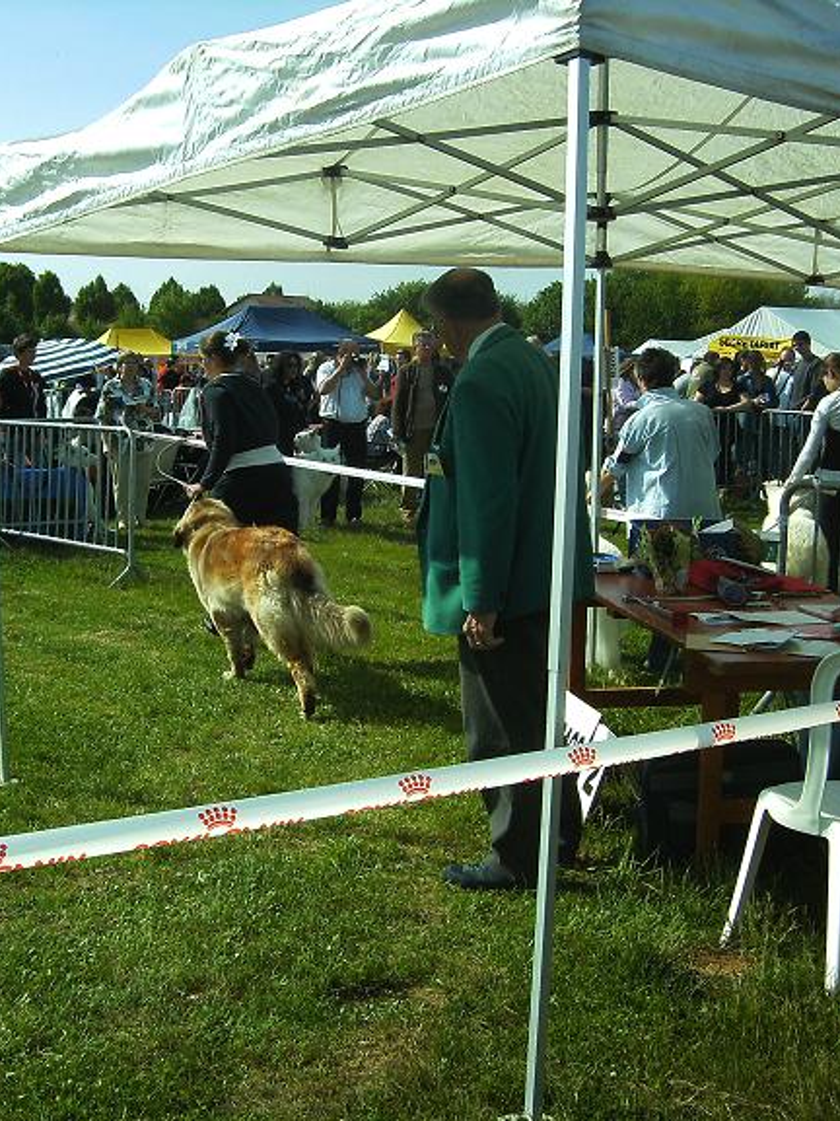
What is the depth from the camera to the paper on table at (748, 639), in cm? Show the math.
Edge pixels: (712, 638), (795, 638)
Physical size across the line of sight ≈ 29.8 cm
Apparent size = 795 - 712 = 83 px
Focal length ≈ 1230 px
Distance = focal length * physical size / apparent size = 1230 * 29.8 / 83 = 441.6 cm
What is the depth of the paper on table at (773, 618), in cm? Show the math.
Edge pixels: (739, 619), (824, 619)
Physical size across the line of sight ≈ 33.6 cm
Apparent size = 824 - 739 = 85 px
Distance = focal length * physical size / apparent size = 1230 * 33.6 / 85 = 486.2 cm
